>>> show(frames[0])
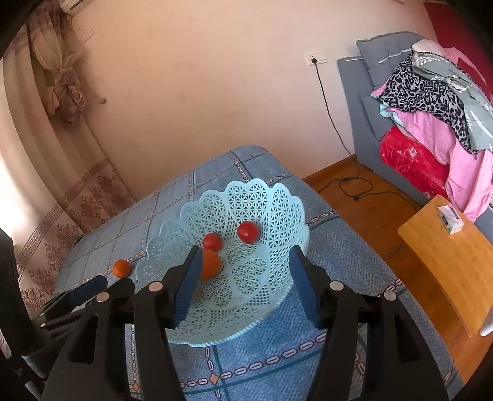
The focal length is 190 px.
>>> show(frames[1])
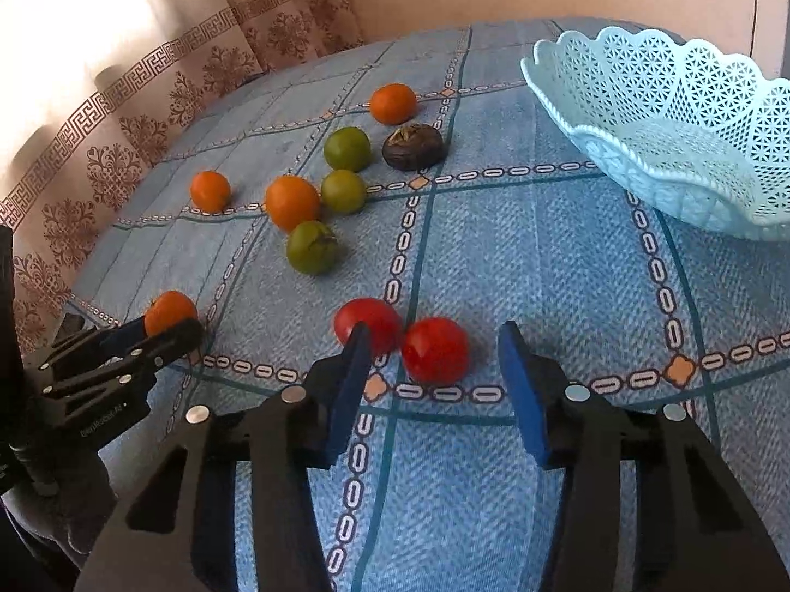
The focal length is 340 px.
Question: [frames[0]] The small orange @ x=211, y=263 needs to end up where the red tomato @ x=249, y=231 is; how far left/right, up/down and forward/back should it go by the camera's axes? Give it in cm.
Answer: 4.3 to the right / 3.4 up / 2.4 forward

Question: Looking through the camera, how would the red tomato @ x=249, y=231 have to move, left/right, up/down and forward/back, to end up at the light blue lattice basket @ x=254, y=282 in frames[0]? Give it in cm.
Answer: 0.5 to the right / 5.2 down / 3.3 back

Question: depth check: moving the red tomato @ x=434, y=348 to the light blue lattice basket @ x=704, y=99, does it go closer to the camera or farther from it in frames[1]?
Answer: farther

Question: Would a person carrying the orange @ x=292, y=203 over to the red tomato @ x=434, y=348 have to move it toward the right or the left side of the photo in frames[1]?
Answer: right

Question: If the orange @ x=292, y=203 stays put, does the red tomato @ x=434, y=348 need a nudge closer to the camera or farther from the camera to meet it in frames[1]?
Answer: farther

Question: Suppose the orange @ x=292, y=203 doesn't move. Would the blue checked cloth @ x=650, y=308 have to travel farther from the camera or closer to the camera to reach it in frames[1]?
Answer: farther

